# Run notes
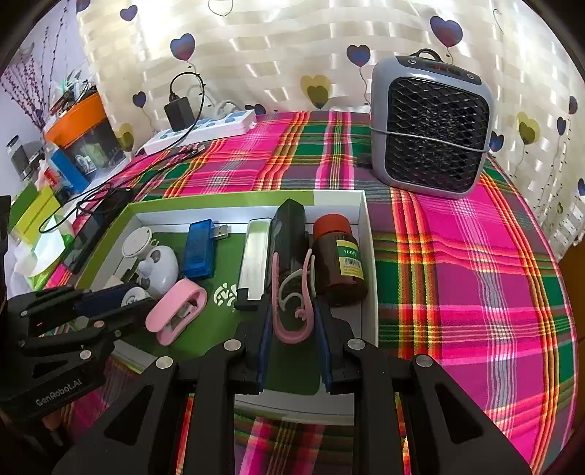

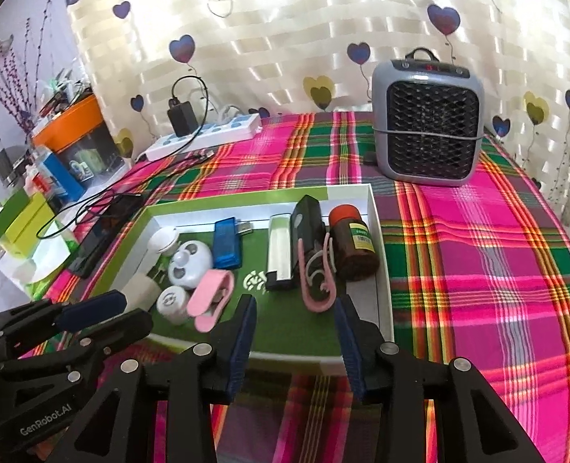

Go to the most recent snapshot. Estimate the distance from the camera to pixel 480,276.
Pixel 480,276 sits about 149 mm away.
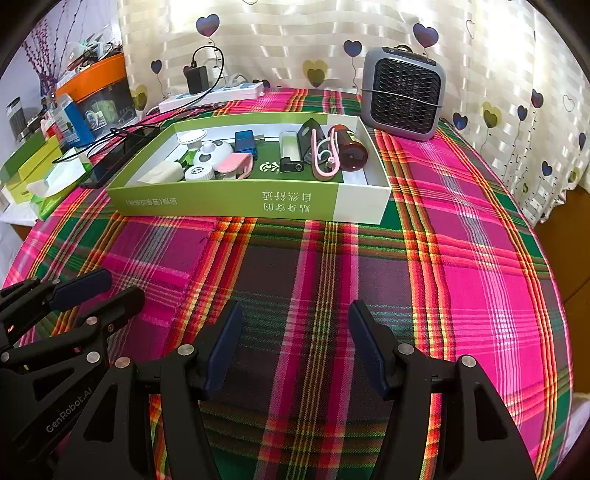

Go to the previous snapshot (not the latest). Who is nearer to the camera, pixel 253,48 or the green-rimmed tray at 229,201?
The closer one is the green-rimmed tray at 229,201.
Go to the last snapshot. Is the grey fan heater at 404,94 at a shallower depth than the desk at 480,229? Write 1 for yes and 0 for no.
0
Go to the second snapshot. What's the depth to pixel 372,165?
279 mm.
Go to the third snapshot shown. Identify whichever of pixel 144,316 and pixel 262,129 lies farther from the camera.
I'd go with pixel 262,129.
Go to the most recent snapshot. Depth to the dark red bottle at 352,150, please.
Looks like 186 mm.
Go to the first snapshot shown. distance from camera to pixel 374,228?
About 176 mm.
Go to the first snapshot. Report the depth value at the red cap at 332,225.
It's roughly 142 mm from the lens.
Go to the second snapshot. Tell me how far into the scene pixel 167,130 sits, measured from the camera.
Looks like 552 mm.
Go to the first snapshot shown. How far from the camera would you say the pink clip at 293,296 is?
The pink clip at 293,296 sits about 120 mm away.
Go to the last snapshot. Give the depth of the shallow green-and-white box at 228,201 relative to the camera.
Close to 157 mm.
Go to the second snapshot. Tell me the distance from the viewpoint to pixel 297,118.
Approximately 451 mm.
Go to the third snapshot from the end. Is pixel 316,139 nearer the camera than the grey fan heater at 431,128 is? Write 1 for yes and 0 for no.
0
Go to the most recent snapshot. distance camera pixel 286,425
Its depth is about 85 mm.
